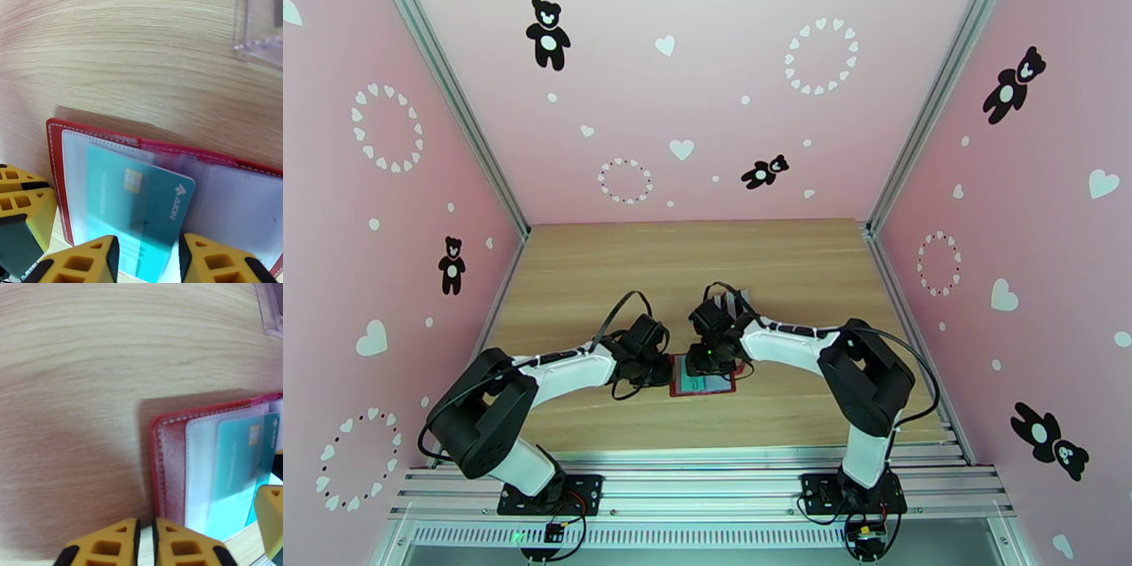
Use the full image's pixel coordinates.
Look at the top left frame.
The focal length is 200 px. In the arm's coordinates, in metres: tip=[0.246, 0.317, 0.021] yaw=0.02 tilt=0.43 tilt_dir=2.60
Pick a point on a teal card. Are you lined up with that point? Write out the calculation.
Teal card: at (140, 199)
Going straight down, the gripper lands at: (154, 237)
Error right in the image ≈ -0.007 m
Error up in the image ≈ 0.022 m
Image right, in the arm's axes = (cos(yaw), sin(yaw)) = (cos(0.02), sin(0.02)) = (1.000, 0.020)
Image up, in the arm's axes = (-sin(yaw), cos(yaw)) = (-0.020, 1.000)
Move = error right × image right + error up × image up = -0.007 × (1.000, 0.020) + 0.022 × (-0.020, 1.000) = (-0.007, 0.022) m
Goal = tip + move = (0.246, 0.317) + (-0.007, 0.022) = (0.239, 0.339) m
Length of the move = √((-0.007)² + 0.022²) = 0.023 m
Lined up (within 0.02 m)? 0.023 ≥ 0.02, so no
